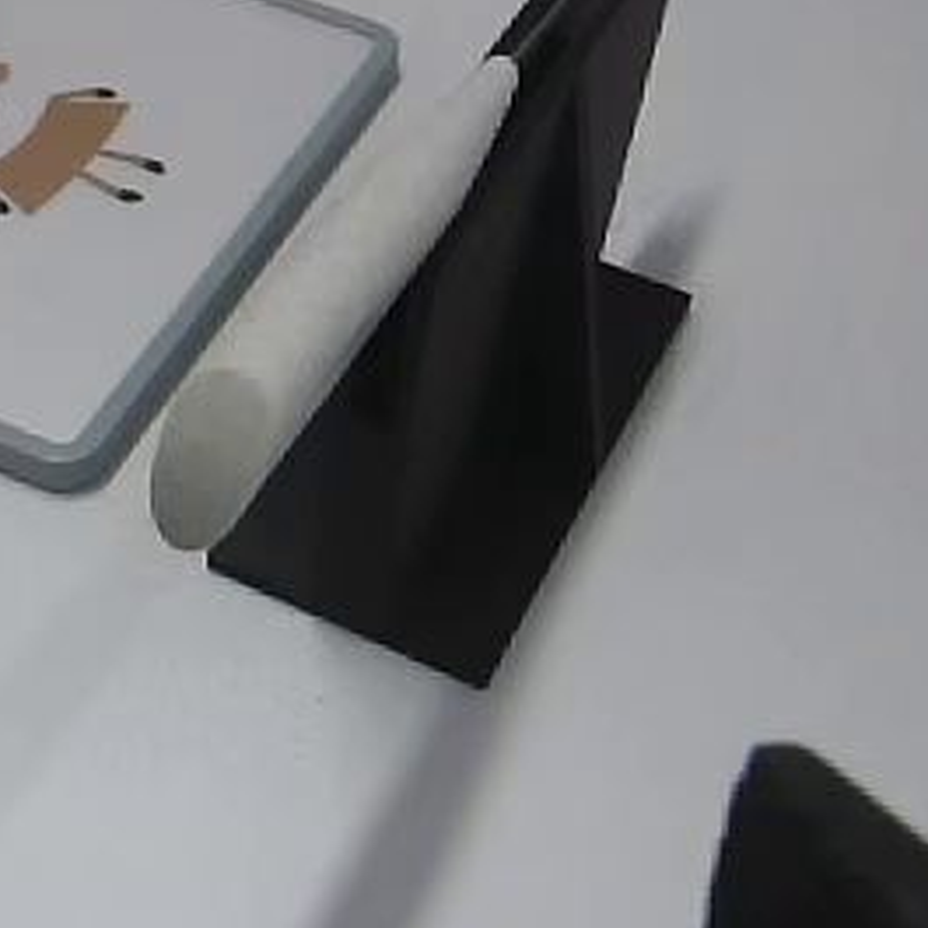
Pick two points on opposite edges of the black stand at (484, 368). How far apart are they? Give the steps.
True size ~ 16.9 cm
Edges: (347, 624), (654, 53)
Size in pixels = sqrt((654 - 347)**2 + (624 - 53)**2) = 648 px
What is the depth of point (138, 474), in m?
0.450
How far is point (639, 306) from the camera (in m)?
0.496
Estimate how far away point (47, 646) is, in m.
0.415
